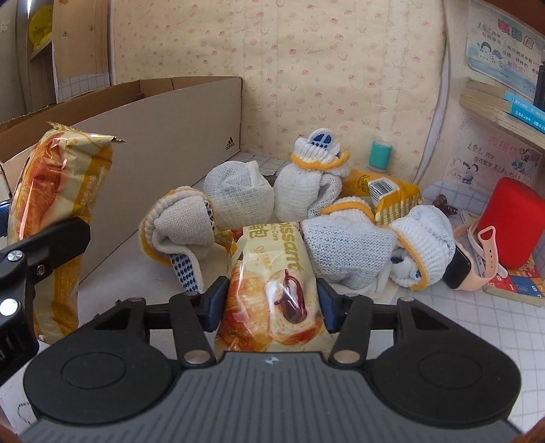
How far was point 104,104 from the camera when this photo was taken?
0.32 meters

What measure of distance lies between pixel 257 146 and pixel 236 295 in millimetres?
305

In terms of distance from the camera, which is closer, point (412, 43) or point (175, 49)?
point (412, 43)

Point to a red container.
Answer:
(511, 225)

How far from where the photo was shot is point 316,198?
20.7 cm

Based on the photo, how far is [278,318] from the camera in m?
0.10

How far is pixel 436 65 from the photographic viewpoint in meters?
0.21

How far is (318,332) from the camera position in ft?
0.34

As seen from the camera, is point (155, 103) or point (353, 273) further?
point (155, 103)

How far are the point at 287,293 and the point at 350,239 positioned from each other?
6.5cm

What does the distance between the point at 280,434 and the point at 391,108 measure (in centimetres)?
33.2

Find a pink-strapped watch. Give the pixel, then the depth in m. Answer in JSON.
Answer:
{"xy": [470, 263], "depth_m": 0.160}

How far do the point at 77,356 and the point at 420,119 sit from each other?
1.180ft

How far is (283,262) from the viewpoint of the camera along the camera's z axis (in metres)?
0.13

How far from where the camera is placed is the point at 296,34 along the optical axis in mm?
259

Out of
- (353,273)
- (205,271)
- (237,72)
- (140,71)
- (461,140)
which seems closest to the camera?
(353,273)

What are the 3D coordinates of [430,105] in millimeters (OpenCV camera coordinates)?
(192, -142, 245)

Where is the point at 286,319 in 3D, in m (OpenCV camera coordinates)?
(0.006, 0.042, 0.105)

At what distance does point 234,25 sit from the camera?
274 mm
